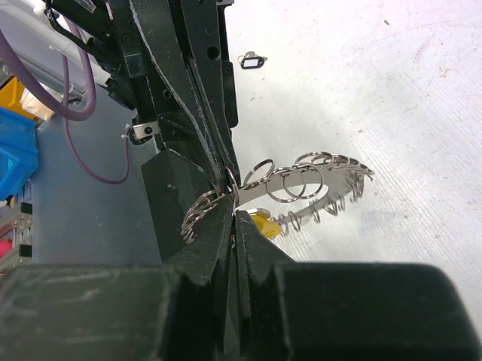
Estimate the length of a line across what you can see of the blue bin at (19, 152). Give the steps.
Physical size: about 22.6 cm
Opposite edges: (19, 115), (19, 191)
Size in pixels = 191 - 115 = 76 px
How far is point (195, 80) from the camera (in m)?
0.173
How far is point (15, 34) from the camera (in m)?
0.654
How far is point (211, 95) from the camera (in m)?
0.170
